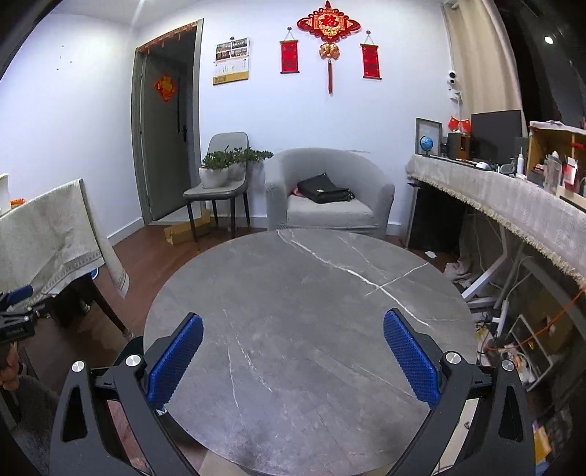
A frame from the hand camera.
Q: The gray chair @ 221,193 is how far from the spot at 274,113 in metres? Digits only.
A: 0.77
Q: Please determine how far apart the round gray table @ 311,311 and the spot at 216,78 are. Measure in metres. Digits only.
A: 1.97
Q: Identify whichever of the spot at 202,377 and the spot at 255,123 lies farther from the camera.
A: spot at 255,123
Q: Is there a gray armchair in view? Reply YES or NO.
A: YES.
